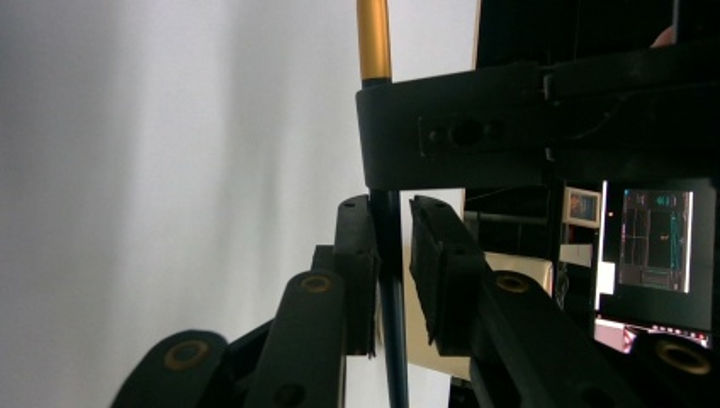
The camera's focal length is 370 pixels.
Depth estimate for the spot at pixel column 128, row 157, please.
4.6 inches
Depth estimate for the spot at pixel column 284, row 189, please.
7.1 inches
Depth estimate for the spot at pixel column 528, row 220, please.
62.9 inches
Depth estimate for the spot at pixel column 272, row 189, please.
6.8 inches
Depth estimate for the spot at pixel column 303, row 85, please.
7.4 inches
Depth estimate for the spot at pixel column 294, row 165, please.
7.3 inches
